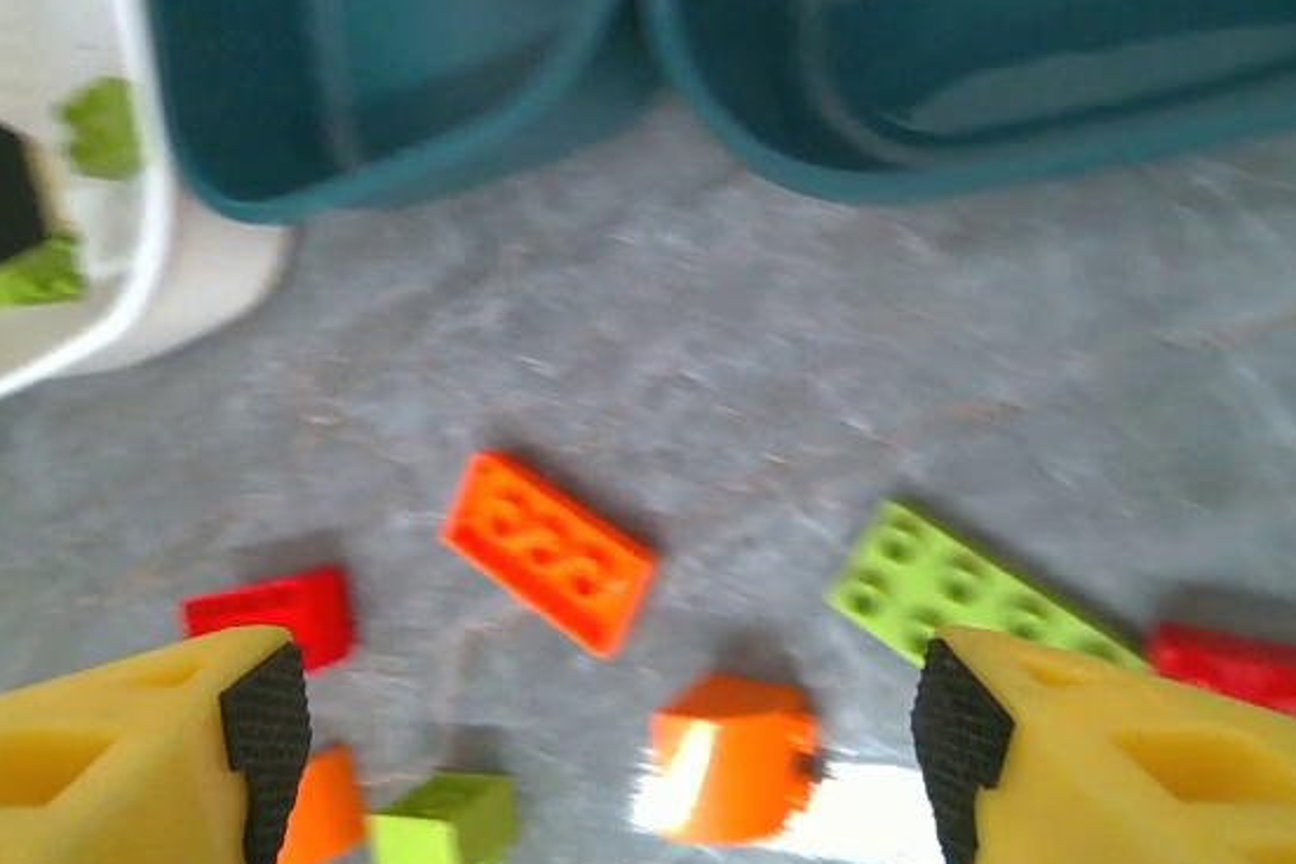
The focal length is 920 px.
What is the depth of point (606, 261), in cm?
27.2
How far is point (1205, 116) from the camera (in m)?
0.143
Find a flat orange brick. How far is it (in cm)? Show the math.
Pixel: (545, 555)
Opposite edges: (515, 597), (581, 499)
Size in the image = sqrt((581 - 515)**2 + (597 - 499)**2) = 118 px
True size ~ 3.6 cm
Distance = focal length * true size / size in the image = 920 * 3.6 / 118 = 28.1 cm
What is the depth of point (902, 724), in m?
0.230
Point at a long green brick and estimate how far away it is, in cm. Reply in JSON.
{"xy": [973, 595], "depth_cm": 21.2}
